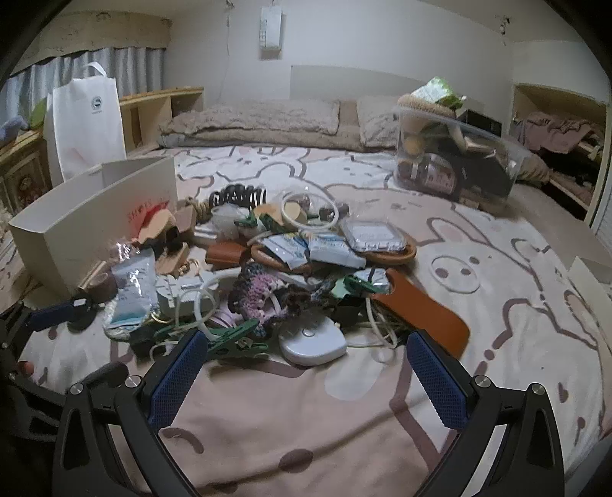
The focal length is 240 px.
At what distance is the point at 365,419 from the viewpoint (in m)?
0.136

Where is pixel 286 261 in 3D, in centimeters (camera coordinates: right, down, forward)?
(-2.2, -0.1, 24.2)

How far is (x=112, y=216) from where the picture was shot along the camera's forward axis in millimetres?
251

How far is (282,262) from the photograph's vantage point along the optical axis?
24.6 cm

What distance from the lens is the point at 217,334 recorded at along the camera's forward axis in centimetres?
18.0

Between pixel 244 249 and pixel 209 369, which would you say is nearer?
pixel 209 369

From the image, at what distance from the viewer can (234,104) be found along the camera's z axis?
2.827ft

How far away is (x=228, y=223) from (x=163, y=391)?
0.271 metres

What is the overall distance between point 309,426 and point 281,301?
11.8 cm

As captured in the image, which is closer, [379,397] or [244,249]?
[379,397]

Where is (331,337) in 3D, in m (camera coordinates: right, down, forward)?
(0.020, 0.062, 0.189)

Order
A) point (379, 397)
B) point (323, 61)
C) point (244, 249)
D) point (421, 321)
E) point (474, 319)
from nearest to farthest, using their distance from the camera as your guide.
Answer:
point (379, 397) < point (421, 321) < point (474, 319) < point (244, 249) < point (323, 61)

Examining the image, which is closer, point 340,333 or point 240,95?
point 340,333

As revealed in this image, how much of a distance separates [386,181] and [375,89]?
85.0 cm

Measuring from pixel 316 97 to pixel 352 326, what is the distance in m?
1.292

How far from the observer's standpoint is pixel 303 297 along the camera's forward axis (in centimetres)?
19.0

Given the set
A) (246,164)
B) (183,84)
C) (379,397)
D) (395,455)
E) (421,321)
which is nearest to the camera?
(395,455)

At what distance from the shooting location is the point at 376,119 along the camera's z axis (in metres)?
0.827

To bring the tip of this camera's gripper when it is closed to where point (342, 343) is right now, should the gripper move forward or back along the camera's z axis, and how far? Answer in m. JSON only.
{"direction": "forward", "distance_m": 0.055}

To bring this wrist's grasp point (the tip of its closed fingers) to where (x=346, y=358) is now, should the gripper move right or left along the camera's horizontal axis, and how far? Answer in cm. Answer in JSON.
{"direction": "right", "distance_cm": 3.1}

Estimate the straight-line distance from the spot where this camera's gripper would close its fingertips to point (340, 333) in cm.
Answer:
7.2

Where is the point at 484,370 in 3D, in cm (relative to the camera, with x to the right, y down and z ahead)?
(16.4, 10.0, 15.6)

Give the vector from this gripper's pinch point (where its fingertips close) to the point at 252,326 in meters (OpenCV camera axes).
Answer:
(-0.044, 0.014, 0.048)

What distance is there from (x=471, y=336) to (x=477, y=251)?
0.199 m

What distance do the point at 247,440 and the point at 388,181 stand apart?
619 millimetres

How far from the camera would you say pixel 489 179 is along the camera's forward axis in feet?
1.409

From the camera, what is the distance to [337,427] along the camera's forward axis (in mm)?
132
